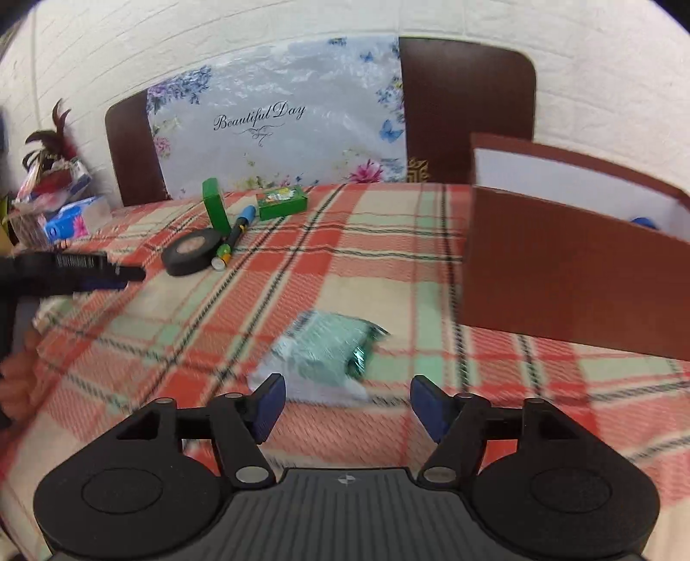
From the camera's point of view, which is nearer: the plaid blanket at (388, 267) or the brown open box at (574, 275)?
The brown open box
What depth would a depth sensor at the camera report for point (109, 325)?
Around 249 mm
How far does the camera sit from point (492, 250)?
Around 178 mm
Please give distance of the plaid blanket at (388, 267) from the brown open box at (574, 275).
Around 163 mm
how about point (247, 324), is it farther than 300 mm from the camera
No
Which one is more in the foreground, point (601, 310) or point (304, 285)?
Point (601, 310)
